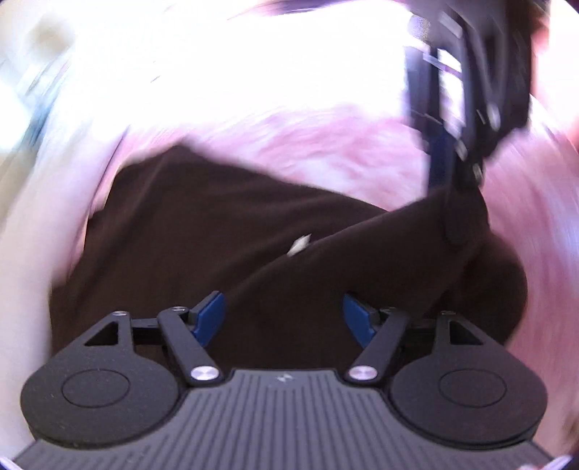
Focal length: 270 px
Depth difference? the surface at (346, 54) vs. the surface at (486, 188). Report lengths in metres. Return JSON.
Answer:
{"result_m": 0.208}
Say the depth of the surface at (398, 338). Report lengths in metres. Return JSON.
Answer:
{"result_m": 0.076}
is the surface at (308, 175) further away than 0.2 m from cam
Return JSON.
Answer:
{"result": true}
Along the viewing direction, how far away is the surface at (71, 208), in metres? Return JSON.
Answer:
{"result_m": 0.426}
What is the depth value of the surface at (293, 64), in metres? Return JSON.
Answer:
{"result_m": 0.444}
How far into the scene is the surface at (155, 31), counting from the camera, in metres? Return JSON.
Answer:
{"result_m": 0.638}
